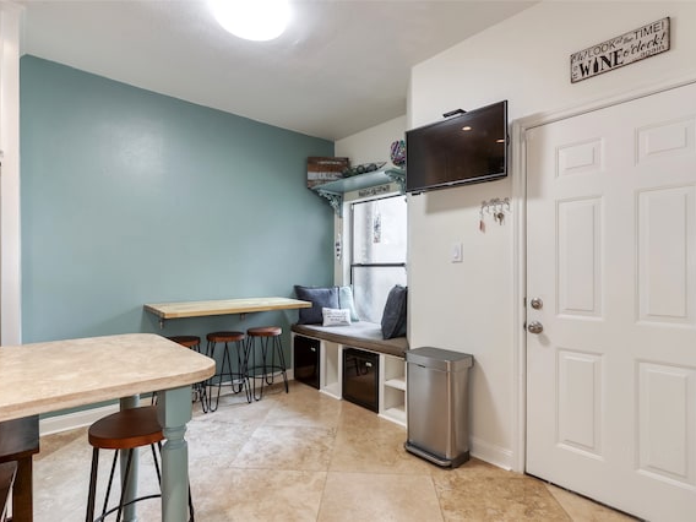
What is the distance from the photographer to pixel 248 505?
79.4 inches

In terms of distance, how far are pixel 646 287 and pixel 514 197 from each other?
0.81 meters

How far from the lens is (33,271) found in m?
2.83

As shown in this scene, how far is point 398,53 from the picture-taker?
276 centimetres

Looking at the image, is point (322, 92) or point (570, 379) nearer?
point (570, 379)

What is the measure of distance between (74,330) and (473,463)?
3.05 meters

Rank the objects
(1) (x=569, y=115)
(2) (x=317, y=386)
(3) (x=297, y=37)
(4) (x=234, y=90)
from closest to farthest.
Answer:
(1) (x=569, y=115) < (3) (x=297, y=37) < (4) (x=234, y=90) < (2) (x=317, y=386)

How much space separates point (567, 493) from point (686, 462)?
60 centimetres

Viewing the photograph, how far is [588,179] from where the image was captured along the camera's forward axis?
2055 mm

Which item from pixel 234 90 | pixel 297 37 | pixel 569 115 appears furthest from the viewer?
pixel 234 90

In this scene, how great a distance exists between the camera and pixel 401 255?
4053 mm

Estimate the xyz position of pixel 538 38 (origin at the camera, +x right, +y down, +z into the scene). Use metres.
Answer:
(1.09, -1.27, 2.23)

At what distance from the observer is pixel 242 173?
3.97 meters

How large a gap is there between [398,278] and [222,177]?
2.05m

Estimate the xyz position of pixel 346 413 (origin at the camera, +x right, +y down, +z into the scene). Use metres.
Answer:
(-0.02, 1.29, 3.29)

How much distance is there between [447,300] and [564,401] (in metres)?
0.90

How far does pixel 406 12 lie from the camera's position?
232 centimetres

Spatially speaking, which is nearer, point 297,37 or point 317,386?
point 297,37

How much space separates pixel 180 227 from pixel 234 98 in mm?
1266

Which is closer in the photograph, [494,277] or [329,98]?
[494,277]

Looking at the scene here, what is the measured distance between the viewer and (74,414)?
9.65 ft

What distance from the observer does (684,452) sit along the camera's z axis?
69.1 inches

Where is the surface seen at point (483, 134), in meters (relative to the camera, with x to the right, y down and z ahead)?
(0.82, -0.77, 2.36)
